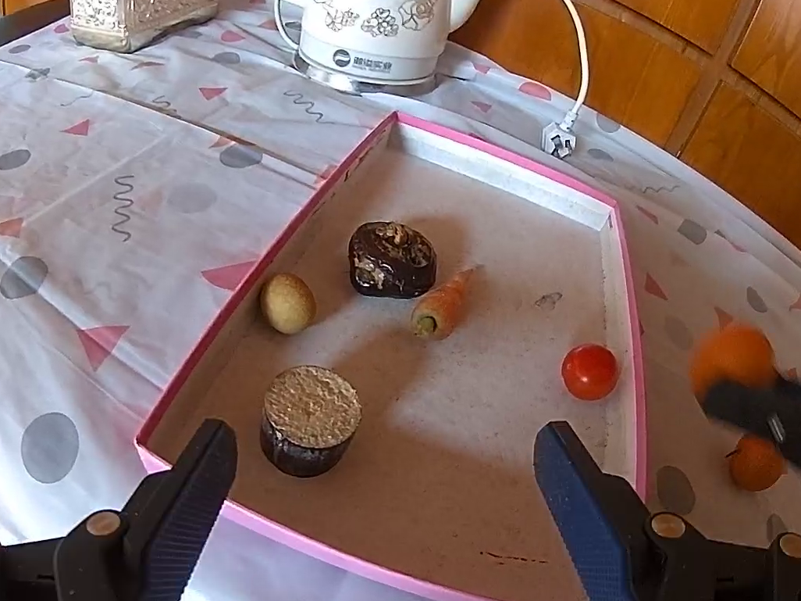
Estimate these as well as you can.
### If the camera were pointing due north, would the carrot be east or west of the small yellow fruit near column 288, row 302?
east

### With pixel x growing to the right, is the x of the carrot minus the x of the small yellow fruit near column 288, row 302 negative or positive?
positive

### Printing this photo line by line beginning at the top, would the carrot start printing earlier than the white kettle?
no

### If this photo were converted to a disparity image with closer points shown lighter, which would be darker, the small yellow fruit near column 288, row 302 or the white kettle?
the white kettle

### Of the carrot and the white kettle, is the carrot the one that isn't nearer the camera?
no

### Sweeping a ruler's edge bottom-to-top across the picture, which object does it meet first, the white kettle or the carrot?
the carrot

